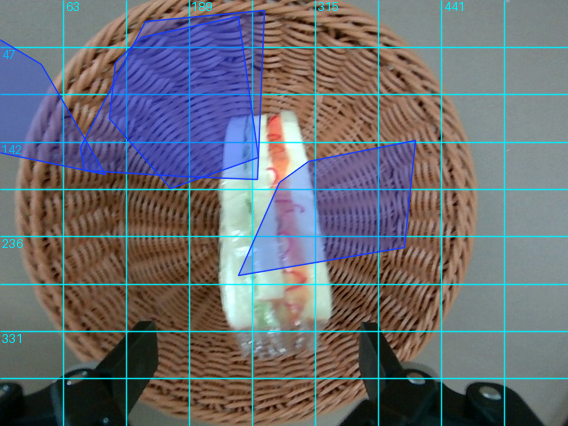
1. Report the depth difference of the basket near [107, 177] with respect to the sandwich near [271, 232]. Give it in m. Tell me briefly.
by 0.078 m
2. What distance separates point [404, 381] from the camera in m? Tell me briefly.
Somewhere near 0.103 m.
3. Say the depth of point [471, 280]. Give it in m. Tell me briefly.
Around 0.295 m.
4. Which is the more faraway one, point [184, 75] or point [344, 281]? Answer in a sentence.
Point [344, 281] is further.
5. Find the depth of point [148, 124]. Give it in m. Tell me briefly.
Maybe 0.248 m.
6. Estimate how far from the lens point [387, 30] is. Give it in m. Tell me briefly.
Estimated at 0.200 m.
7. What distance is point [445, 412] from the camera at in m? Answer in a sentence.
That's 0.098 m.
